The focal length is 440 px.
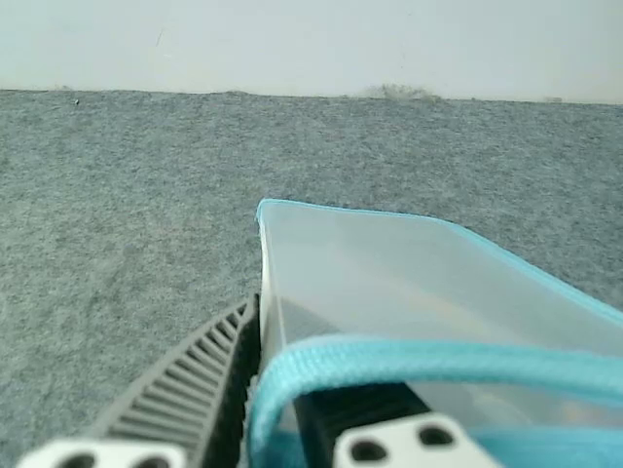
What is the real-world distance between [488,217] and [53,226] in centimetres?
28.2

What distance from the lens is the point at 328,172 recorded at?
1.057 feet

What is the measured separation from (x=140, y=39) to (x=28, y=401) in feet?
0.989

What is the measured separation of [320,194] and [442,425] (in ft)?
0.775

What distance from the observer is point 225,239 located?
0.276 meters

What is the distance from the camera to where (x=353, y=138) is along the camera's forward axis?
0.352 m

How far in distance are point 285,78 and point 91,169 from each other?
7.08 inches

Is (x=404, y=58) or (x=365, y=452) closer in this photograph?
(x=365, y=452)

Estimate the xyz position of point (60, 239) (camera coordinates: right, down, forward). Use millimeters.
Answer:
(-157, 3, 277)

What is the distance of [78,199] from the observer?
305 millimetres

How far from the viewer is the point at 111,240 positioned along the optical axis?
0.277 metres

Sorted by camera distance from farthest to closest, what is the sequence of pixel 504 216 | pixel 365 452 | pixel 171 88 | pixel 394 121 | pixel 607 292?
1. pixel 171 88
2. pixel 394 121
3. pixel 504 216
4. pixel 607 292
5. pixel 365 452

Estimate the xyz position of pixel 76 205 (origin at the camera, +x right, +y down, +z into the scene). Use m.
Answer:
(-0.159, -0.020, 0.300)

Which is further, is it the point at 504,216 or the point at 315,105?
the point at 315,105

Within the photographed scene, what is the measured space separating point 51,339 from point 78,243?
69mm

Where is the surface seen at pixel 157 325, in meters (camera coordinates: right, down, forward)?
(-0.081, 0.047, 0.233)

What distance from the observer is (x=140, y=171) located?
12.84 inches

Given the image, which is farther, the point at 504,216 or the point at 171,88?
the point at 171,88

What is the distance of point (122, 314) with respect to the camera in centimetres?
23.7

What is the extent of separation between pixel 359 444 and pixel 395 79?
0.362 metres

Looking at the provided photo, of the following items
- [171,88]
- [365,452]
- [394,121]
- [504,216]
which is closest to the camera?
[365,452]

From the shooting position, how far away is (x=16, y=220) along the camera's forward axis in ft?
0.948

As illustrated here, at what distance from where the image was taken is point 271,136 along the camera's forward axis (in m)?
0.357
